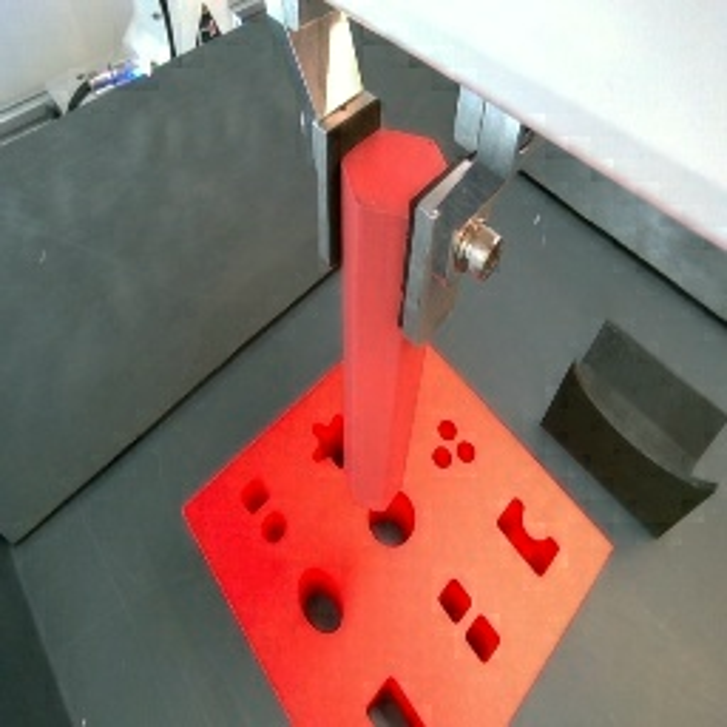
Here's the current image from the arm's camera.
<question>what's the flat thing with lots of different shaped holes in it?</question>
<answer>it's a red board with cutouts for fitting pegs into.</answer>
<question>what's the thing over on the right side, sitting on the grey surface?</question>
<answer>it's a dark block with a curved, scooped-out side.</answer>
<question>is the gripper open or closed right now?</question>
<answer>closed around something</answer>
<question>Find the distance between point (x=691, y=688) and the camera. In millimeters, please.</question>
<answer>329</answer>
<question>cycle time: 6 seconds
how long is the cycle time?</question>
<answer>the cycle time is 6 seconds.</answer>
